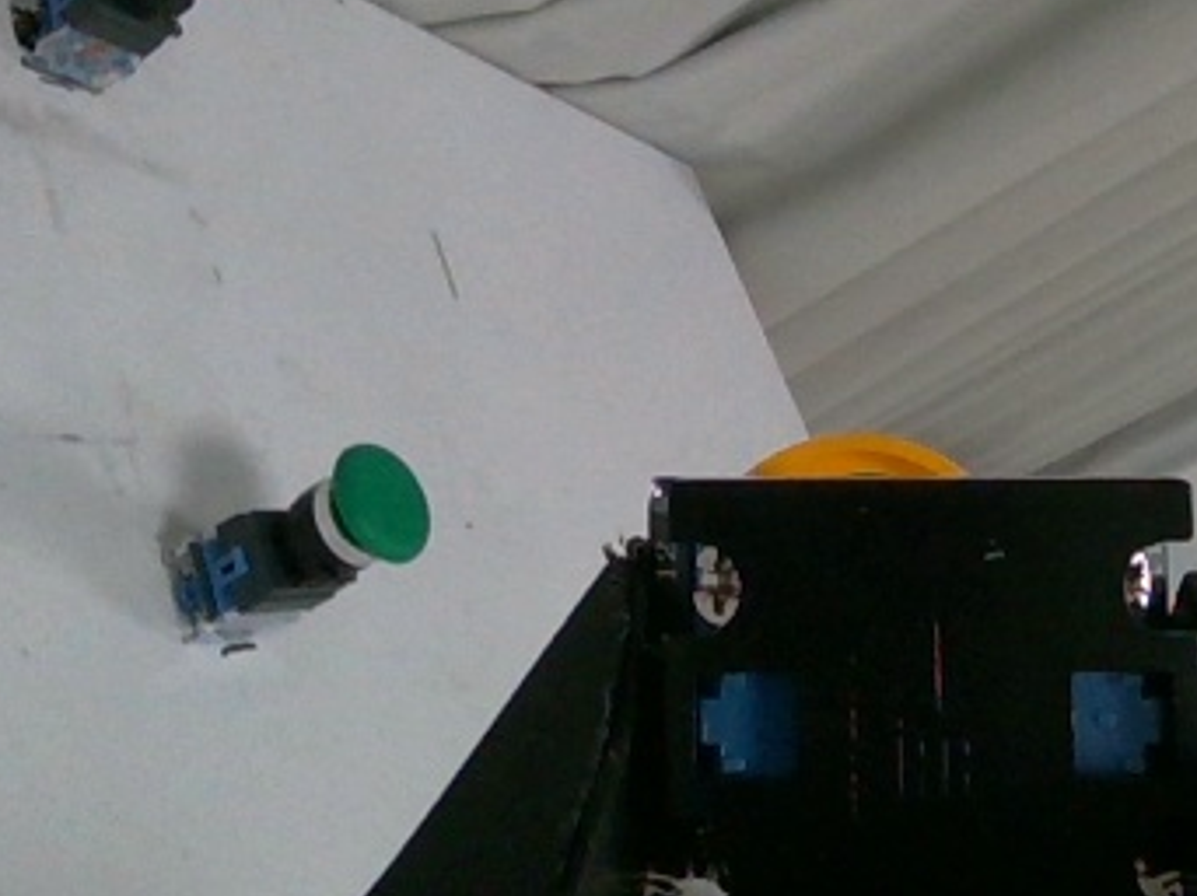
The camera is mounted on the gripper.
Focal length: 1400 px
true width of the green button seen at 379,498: 3.7cm
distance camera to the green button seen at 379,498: 40.8cm
